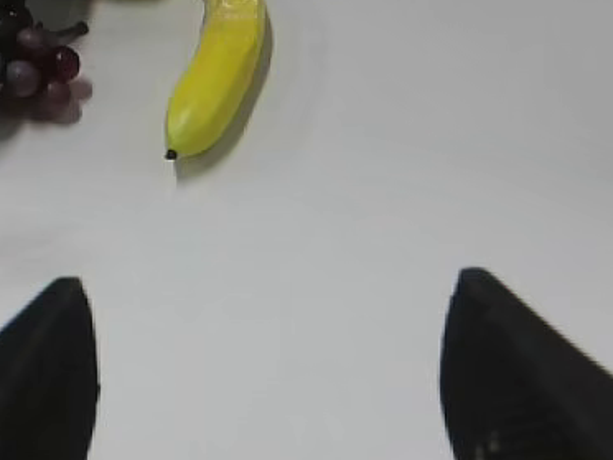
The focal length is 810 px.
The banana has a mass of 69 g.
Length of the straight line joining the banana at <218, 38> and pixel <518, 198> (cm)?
18
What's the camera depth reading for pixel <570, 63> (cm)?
48
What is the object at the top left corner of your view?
It is a bunch of dark red grapes.
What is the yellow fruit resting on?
A white surface
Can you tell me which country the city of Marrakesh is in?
Morocco
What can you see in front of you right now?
I can see a yellow banana, some dark grapes, a white surface and the dark fingers of my gripper.
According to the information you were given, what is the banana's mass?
The banana's mass is 69 g.
